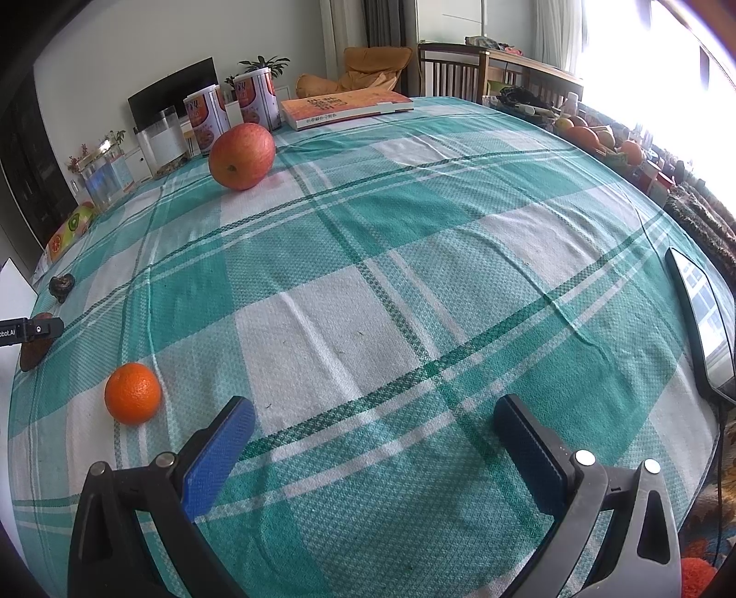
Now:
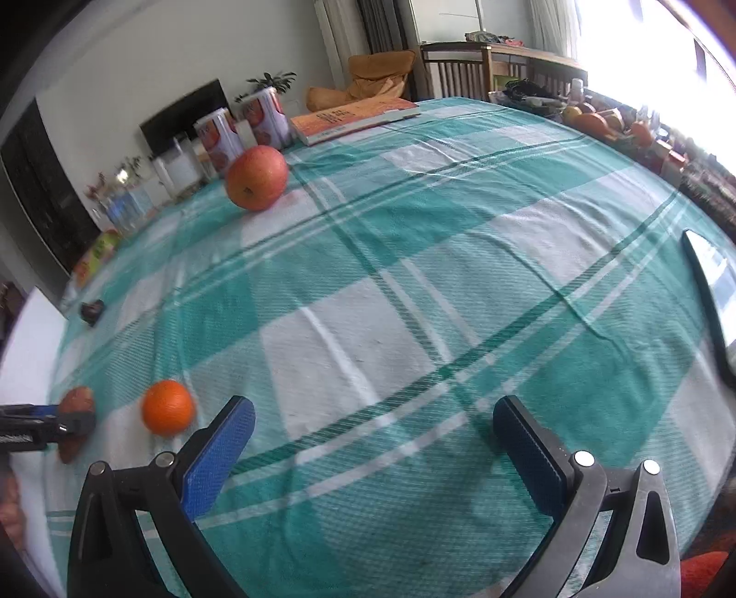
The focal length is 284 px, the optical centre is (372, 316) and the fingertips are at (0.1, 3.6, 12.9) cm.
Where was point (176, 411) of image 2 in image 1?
[142, 398]
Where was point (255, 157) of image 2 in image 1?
[243, 134]
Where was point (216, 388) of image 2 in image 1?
[185, 374]
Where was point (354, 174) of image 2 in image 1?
[343, 161]
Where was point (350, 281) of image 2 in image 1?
[333, 268]
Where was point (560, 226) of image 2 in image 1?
[549, 231]
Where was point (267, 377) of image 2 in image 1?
[240, 365]
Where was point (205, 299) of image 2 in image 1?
[178, 278]
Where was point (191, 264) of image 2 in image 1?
[167, 241]
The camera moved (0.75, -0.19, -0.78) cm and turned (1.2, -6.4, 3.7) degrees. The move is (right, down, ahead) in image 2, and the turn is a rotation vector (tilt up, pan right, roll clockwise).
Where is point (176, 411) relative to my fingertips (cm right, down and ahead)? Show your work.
Same point in image 1: (142, 398)
Lens distortion: too large to triangulate
Estimated depth ~ 11.7 cm
Right of the camera ~ -10.4 cm
Down from the camera ~ 5.0 cm
From the fingertips = (right, down, depth) - fingertips = (-10.4, 5.0, 11.7) - (0.1, 3.6, 12.9) = (-10.5, 1.4, -1.2) cm
Would closing now pinch that exact spot? no
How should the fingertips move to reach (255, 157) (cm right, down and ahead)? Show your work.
Same point in image 1: (243, 134)
Lens distortion: too large to triangulate
Estimated depth ~ 22.1 cm
Right of the camera ~ -11.0 cm
Down from the camera ~ -15.1 cm
From the fingertips = (right, down, depth) - fingertips = (-11.0, -15.1, 22.1) - (0.1, 3.6, 12.9) = (-11.1, -18.7, 9.2) cm
Would closing now pinch that exact spot? no
